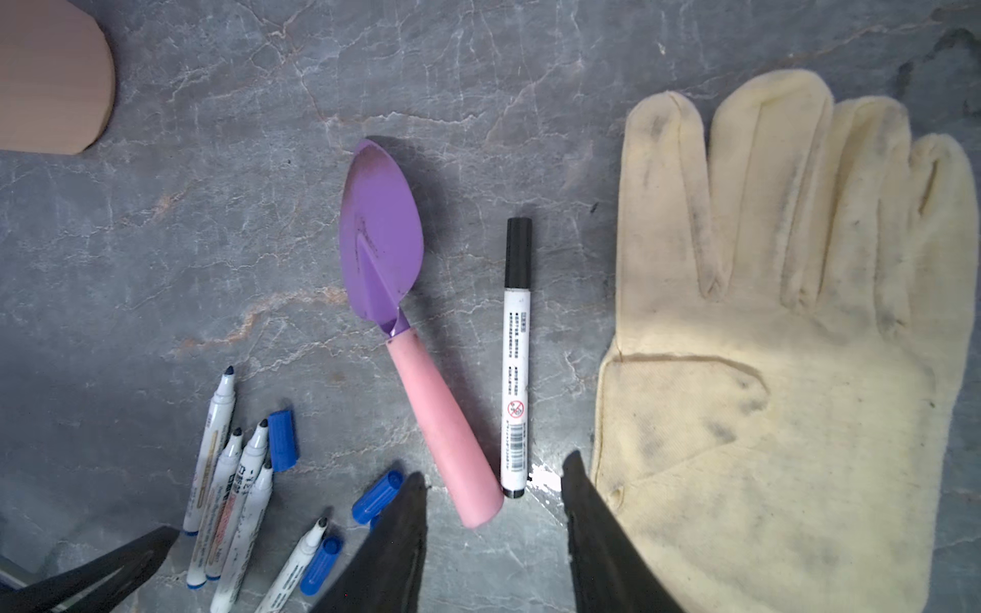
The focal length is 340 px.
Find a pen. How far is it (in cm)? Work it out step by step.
Location: (223, 401)
Edges: (192, 535), (231, 366)
Size in pixels = sqrt((231 - 192)^2 + (535 - 366)^2) = 173 px
True size ≈ 12.4 cm
Depth = focal length * true size / size in pixels = 340 * 12.4 / 173 = 24.4 cm
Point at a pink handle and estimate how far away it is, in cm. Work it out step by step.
Location: (468, 477)
Edges: (401, 333), (488, 520)
Size in pixels = sqrt((488 - 401)^2 + (520 - 333)^2) = 206 px
True size ≈ 9.8 cm
Depth = focal length * true size / size in pixels = 340 * 9.8 / 206 = 16.2 cm
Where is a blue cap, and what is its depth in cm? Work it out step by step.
Location: (369, 505)
Edges: (355, 519), (402, 474)
Size in pixels = sqrt((402 - 355)^2 + (519 - 474)^2) = 65 px
True size ≈ 3.7 cm
Depth = focal length * true size / size in pixels = 340 * 3.7 / 65 = 19.4 cm
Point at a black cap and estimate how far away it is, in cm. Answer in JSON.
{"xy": [519, 224], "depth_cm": 17.3}
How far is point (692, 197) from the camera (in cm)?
15.1
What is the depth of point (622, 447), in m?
0.163
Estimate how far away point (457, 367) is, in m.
0.199
